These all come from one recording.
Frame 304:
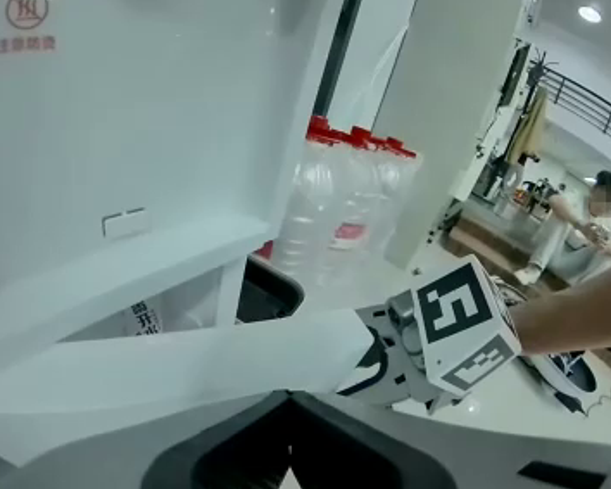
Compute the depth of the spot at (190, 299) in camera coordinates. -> approx. 13.6 in
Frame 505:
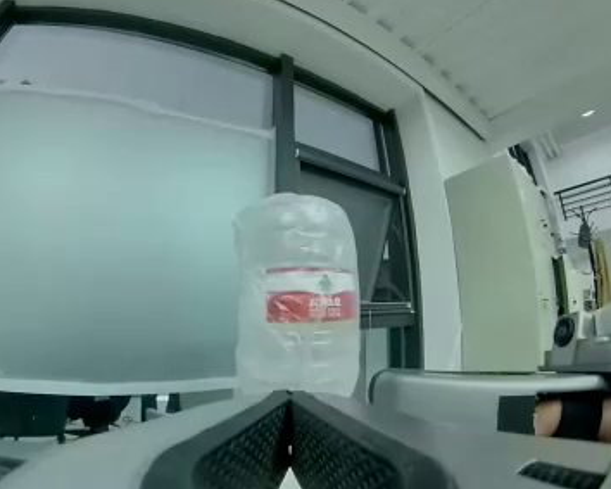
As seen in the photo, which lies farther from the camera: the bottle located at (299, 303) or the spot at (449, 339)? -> the spot at (449, 339)
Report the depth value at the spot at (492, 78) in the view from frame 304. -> approx. 31.3 in
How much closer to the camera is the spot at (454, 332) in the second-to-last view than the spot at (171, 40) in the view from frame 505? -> 38.2 in
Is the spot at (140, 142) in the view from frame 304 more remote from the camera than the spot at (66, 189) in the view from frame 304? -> yes
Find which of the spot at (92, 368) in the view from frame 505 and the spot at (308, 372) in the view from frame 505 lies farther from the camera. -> the spot at (92, 368) in the view from frame 505
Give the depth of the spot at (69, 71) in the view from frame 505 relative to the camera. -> approx. 32.9 in
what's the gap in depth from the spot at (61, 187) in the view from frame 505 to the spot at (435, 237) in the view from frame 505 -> approx. 30.1 in
